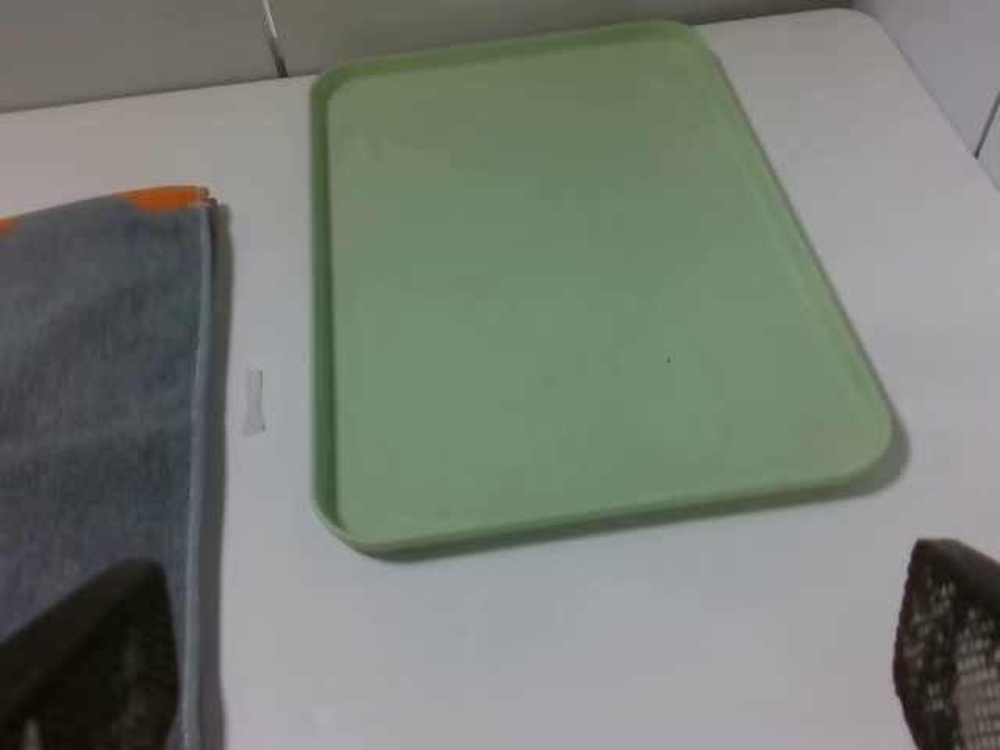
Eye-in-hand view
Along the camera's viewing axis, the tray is 514 millimeters out.
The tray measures 266 millimeters across.
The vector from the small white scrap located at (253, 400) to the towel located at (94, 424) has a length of 74 millimeters.
